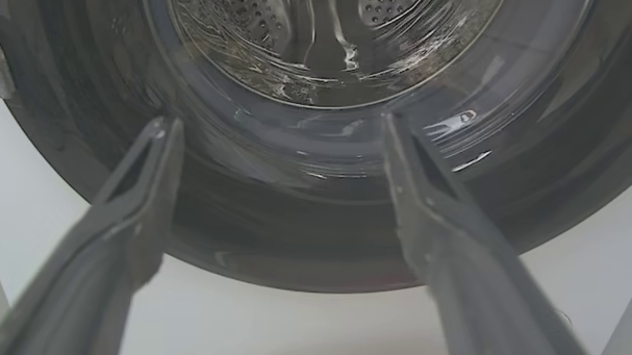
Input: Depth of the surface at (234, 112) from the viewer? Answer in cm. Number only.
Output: 39.8
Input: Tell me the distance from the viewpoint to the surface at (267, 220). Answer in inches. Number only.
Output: 15.9
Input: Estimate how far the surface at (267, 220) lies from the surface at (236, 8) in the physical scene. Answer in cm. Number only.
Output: 16.4
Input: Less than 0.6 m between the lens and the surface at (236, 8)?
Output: yes
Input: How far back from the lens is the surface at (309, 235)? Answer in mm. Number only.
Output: 415
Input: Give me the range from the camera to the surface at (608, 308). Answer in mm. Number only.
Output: 568
